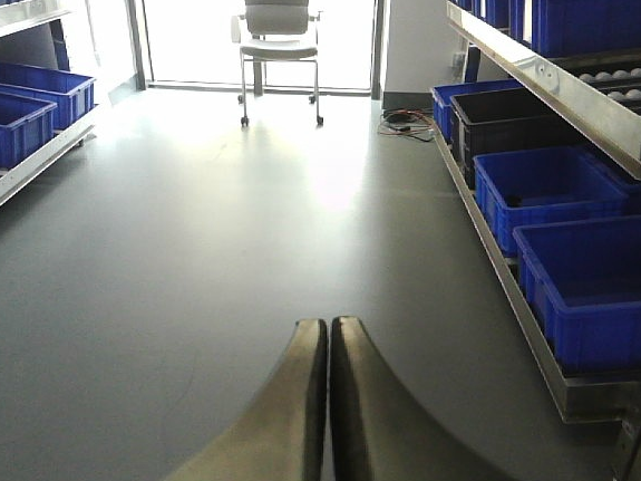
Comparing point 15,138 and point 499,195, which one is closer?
point 499,195

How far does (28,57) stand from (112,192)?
90.8 centimetres

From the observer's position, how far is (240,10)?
349.1cm

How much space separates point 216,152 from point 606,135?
2258 mm

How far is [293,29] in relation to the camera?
3.499 meters

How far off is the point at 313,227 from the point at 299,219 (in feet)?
0.320

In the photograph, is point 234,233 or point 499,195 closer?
point 499,195

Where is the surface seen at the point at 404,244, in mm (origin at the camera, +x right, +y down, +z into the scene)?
(314, 17, 2074)

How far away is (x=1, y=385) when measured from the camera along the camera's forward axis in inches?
56.85

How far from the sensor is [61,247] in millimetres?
2063

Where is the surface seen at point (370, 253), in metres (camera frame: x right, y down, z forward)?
(0.184, 0.049, 2.020)

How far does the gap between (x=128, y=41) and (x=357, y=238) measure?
2611 mm

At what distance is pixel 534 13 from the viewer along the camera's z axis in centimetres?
131.2

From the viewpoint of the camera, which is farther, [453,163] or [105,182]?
[105,182]

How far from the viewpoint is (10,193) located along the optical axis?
6.891 feet

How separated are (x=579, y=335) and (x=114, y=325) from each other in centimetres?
125.3

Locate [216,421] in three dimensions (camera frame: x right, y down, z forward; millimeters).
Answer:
(-247, 431, 1342)

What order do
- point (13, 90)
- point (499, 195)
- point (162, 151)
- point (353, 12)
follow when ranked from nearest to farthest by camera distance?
1. point (499, 195)
2. point (13, 90)
3. point (162, 151)
4. point (353, 12)

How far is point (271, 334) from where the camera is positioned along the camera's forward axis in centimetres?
162.3

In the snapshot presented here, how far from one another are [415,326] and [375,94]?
2608mm

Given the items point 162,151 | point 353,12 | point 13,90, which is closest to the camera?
point 13,90

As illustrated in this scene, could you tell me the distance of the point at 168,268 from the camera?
193.4 cm

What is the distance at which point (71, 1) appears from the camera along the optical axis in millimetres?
2539
